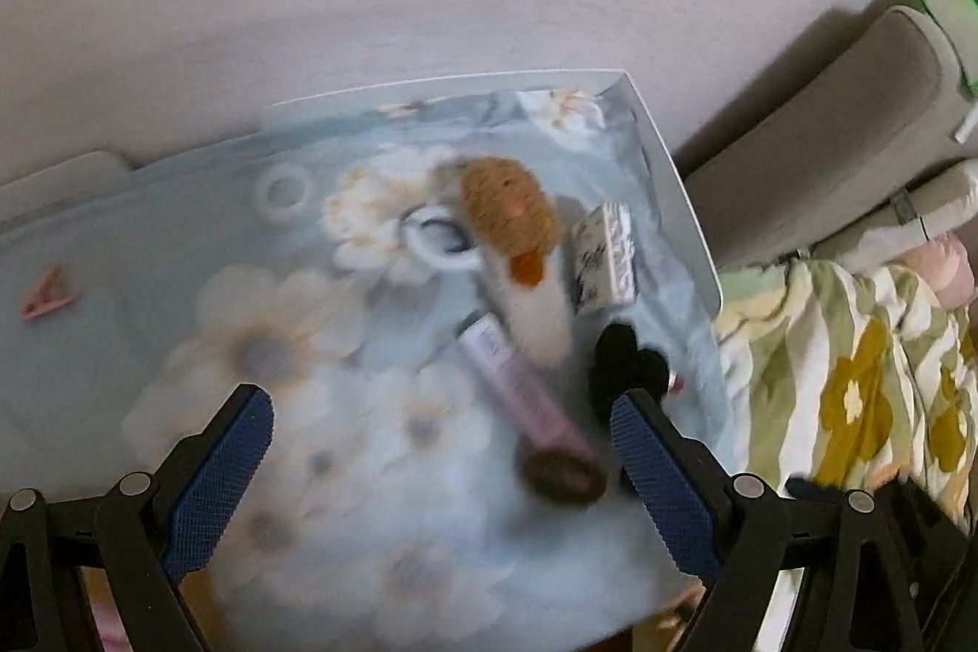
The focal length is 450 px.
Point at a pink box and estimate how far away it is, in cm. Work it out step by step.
Location: (517, 392)
Endpoints: (470, 325), (563, 449)
Apparent size = sqrt((563 - 470)^2 + (449 - 325)^2) = 155 px
Actual size: about 8.5 cm
Distance from the camera = focal length * actual size / apparent size = 450 * 8.5 / 155 = 24.7 cm
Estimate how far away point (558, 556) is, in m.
0.211
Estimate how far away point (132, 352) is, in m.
0.211
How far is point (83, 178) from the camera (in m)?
0.230
